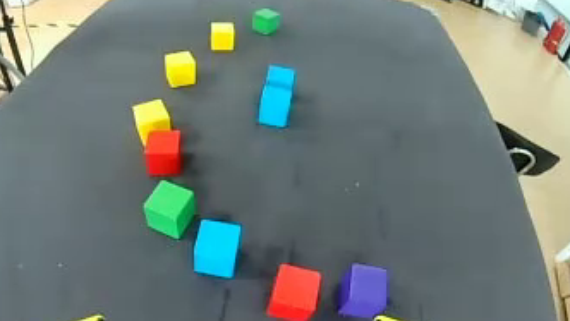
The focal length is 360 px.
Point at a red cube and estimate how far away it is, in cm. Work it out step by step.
Position in the image: (294, 294)
Endpoints: (272, 289), (317, 299)
Span in pixels = √((317 − 272)² + (299 − 289)²) = 46 px
Real span ≈ 3.1 cm
Distance = focal length × real span ÷ span in pixels = 360 × 3.1 ÷ 46 = 24.3 cm
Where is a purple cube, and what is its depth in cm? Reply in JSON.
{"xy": [363, 290], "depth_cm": 24.3}
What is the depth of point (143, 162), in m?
0.337
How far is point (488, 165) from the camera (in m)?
0.376
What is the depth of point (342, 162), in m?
0.357
